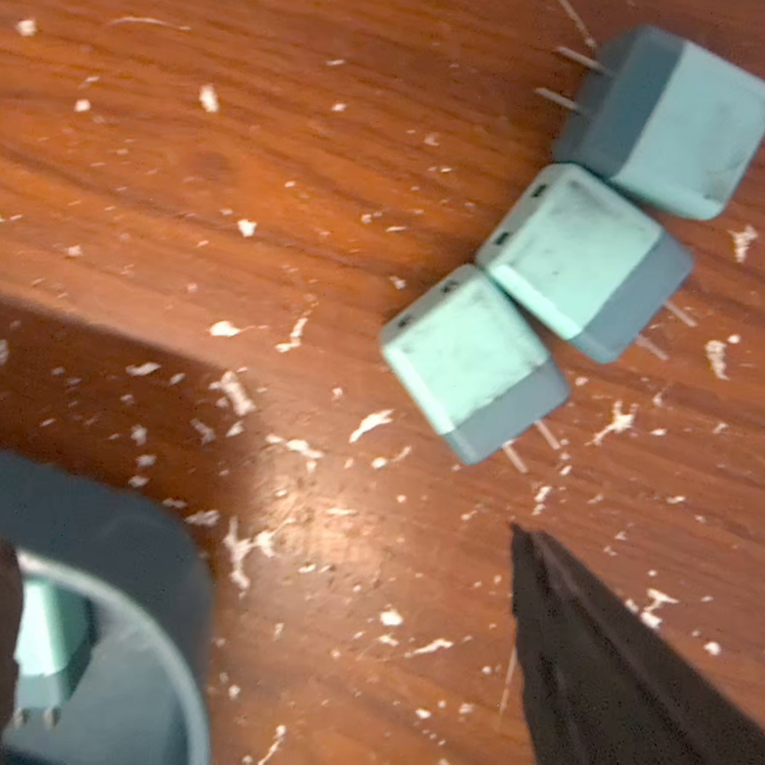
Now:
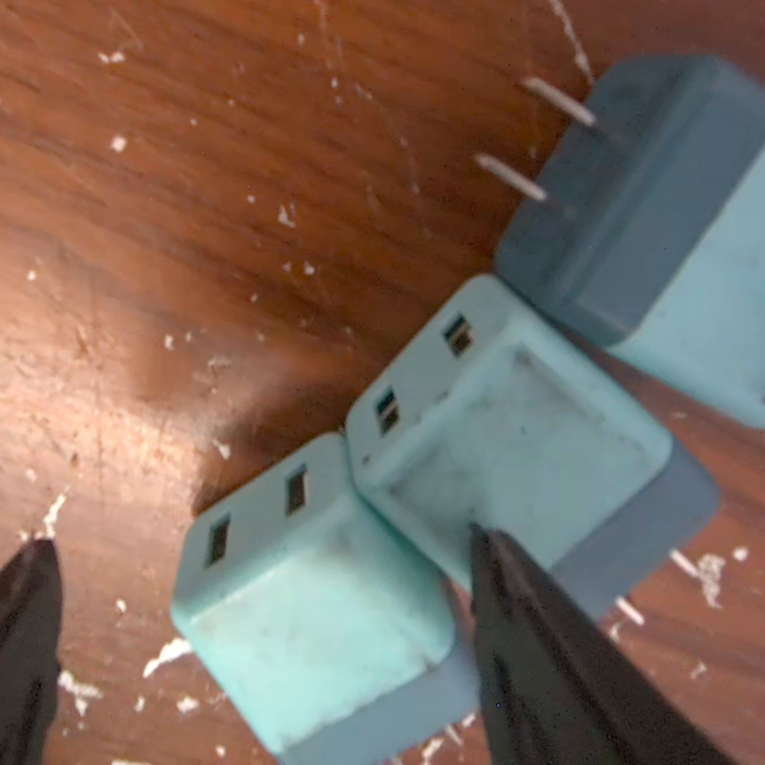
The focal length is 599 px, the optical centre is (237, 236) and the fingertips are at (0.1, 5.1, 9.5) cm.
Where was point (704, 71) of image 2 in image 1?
[644, 31]
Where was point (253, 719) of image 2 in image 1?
[434, 412]
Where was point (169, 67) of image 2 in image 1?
[365, 65]
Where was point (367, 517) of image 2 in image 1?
[493, 286]
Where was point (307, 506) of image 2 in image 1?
[457, 286]
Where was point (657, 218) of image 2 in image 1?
[629, 103]
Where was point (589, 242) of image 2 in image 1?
[596, 124]
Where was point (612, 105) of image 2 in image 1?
[606, 57]
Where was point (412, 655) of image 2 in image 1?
[524, 361]
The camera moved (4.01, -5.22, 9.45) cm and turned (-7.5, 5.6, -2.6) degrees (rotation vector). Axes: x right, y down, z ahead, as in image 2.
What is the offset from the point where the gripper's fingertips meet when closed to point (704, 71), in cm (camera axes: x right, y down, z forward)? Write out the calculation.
Match in image 1: (644, 31)
Lens distortion: small
With the camera's turn undone = (644, 31) rotated by (7.5, -5.6, 2.6) degrees = (592, -28)
Disparity in x = 592 - 704 = -112 px
Pixels from centre = 592 - 237 = 355 px
Depth = (focal length * move right - pixels from centre * move ahead) / disparity = (599 * 4.01 - 355 * 9.45) / (-112) = (2401.99 - 3354.75) / (-112) = -952.76 / (-112) = 8.5 cm
Right of the camera = (x - centre x) * depth / focal length = (704 - 237) * 8.5 / 599 = 6.6 cm
Down from the camera = (y - centre y) * depth / focal length = (71 - 236) * 8.5 / 599 = -2.3 cm
Offset = (right, down, depth) - fingertips = (6.6, -2.3, 8.5) - (0.1, 5.1, 9.5) = (6.5, -7.4, -1.0) cm
Between the fingers? no
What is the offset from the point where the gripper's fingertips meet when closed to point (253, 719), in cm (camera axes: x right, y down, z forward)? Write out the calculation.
Match in image 1: (434, 412)
Lens distortion: small
With the camera's turn undone = (434, 412) rotated by (7.5, -5.6, 2.6) degrees = (360, 333)
Disparity in y = 333 - 719 = -386 px
Pixels from centre = 333 - 236 = 97 px
Depth = (focal length * move down - pixels from centre * move ahead) / disparity = (599 * (-5.22) - 97 * 9.45) / (-386) = (-3126.78 - 916.65) / (-386) = -4043.43 / (-386) = 10.5 cm
Right of the camera ~ 0.3 cm
Down from the camera ~ 7.9 cm
Offset = (right, down, depth) - fingertips = (0.3, 7.9, 10.5) - (0.1, 5.1, 9.5) = (0.2, 2.8, 1.0) cm
Between the fingers? no
